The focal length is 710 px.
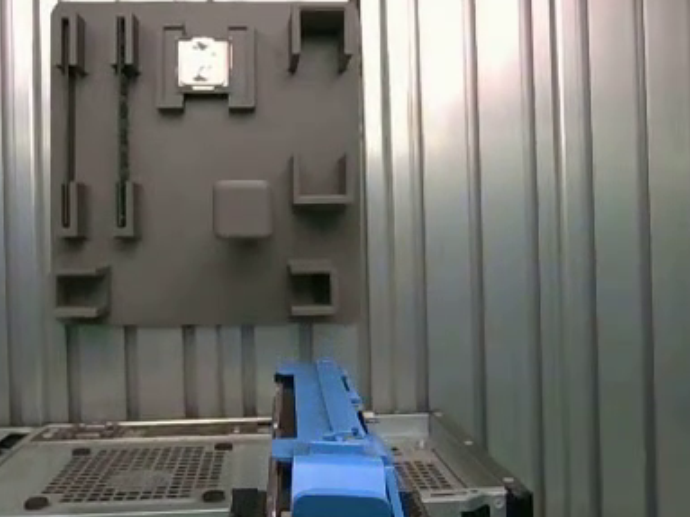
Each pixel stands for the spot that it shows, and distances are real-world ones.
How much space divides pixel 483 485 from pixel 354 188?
19.0cm

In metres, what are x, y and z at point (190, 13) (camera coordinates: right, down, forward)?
(-0.104, -0.164, 0.467)

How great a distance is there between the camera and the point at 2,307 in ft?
1.536

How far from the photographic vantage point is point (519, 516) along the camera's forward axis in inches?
12.87

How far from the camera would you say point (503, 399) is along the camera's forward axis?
50.6cm

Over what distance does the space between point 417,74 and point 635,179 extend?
0.559ft

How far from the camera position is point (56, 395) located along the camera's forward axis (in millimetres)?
472

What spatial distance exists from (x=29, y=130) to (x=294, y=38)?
0.192 meters

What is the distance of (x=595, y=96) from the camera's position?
512 mm

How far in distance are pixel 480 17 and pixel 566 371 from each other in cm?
25.5

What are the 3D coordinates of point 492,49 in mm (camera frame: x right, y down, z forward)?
(102, -146, 503)

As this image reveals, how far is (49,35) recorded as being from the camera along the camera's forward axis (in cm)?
46.8

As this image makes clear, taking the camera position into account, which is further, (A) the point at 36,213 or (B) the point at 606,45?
(B) the point at 606,45

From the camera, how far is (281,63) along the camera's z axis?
476 mm

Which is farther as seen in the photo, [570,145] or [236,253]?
[570,145]

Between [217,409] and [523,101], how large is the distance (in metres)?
0.301

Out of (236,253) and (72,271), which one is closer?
(72,271)

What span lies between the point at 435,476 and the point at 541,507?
15.3cm

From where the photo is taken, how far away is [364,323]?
1.630 feet

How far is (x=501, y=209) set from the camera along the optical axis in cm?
50.5

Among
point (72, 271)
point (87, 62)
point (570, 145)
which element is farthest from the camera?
point (570, 145)

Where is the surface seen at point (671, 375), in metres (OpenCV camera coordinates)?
(0.228, 0.082, 0.520)

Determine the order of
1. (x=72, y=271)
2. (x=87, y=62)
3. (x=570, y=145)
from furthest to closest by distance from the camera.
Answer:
1. (x=570, y=145)
2. (x=87, y=62)
3. (x=72, y=271)
